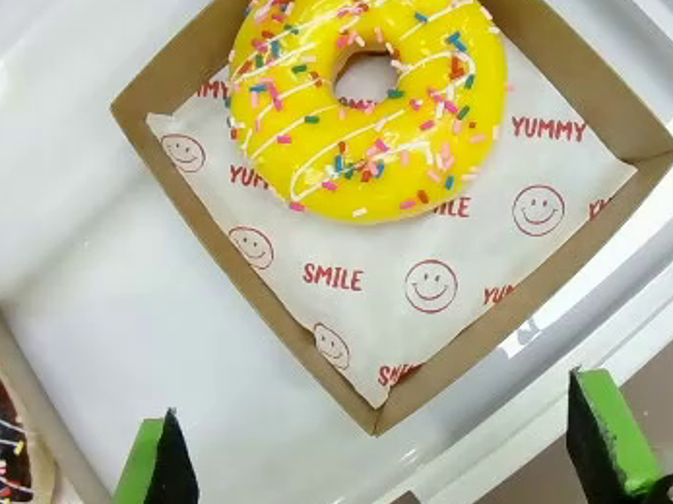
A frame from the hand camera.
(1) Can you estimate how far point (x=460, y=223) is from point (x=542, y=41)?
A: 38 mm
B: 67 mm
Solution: B
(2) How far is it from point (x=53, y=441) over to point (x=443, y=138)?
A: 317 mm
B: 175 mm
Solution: B
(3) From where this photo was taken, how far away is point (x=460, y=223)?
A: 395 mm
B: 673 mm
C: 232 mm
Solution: C
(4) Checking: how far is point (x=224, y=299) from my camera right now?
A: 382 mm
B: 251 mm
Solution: B
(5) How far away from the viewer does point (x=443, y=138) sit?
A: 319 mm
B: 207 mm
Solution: B
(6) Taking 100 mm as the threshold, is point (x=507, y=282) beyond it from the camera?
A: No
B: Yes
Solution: B
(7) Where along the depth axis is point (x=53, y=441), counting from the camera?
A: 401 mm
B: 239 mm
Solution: B
